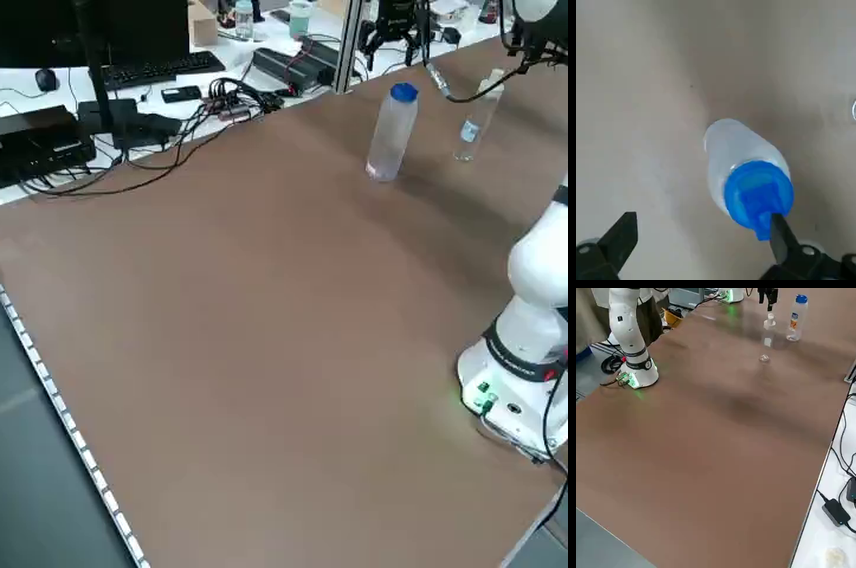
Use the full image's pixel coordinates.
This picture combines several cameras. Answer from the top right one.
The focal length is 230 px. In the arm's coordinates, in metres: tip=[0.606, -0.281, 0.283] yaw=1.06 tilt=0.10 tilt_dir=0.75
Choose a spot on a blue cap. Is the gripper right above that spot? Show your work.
Blue cap: pixel (758, 194)
Spot straight below the gripper: (701, 146)
Offset right in the picture ≈ 0.043 m
Offset up in the picture ≈ 0.008 m, after correcting for the viewing angle (in raw pixels, the point is below the landing spot)
Picture right, in the arm's axes = (cos(yaw), sin(yaw)) = (cos(1.06), sin(1.06)) = (0.489, 0.872)
Picture up, in the arm's axes = (-sin(yaw), cos(yaw)) = (-0.872, 0.489)
Move = offset right × picture right + offset up × picture up = 0.043 × (0.489, 0.872) + 0.008 × (-0.872, 0.489) = (0.014, 0.041) m
Target = tip + move = (0.606, -0.281) + (0.014, 0.041) = (0.620, -0.240) m
Distance to move = √(0.014² + 0.041²) = 0.043 m
Lined up (within 0.02 m)? 0.043 ≥ 0.02, so no
